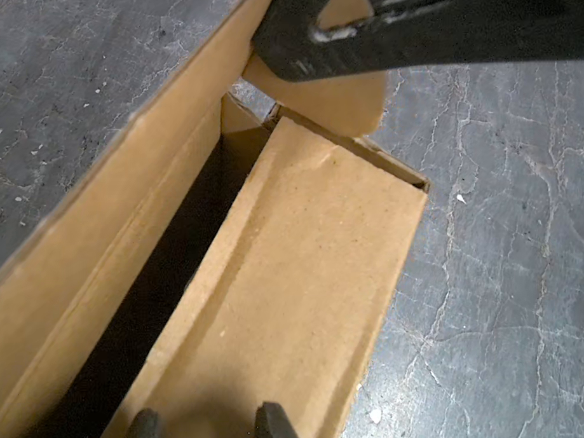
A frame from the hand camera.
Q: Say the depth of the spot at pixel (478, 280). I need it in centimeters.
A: The spot at pixel (478, 280) sits about 32.4 cm away.
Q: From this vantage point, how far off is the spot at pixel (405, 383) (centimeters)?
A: Depth: 28.6 cm.
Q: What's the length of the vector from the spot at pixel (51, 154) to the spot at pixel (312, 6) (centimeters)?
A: Best guess: 23.1 cm.
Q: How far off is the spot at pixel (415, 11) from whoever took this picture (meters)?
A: Its depth is about 0.097 m.
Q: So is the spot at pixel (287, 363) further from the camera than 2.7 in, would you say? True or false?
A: true
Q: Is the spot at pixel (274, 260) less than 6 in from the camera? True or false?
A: true
